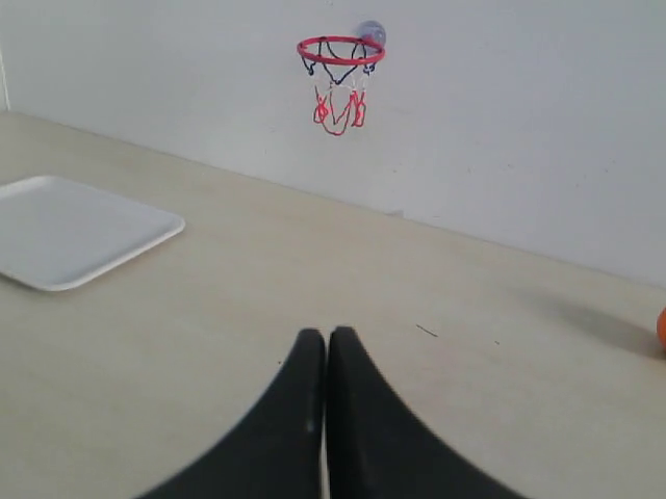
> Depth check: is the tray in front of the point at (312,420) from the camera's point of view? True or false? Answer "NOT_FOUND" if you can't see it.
false
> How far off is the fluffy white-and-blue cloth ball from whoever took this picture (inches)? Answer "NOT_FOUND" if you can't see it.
NOT_FOUND
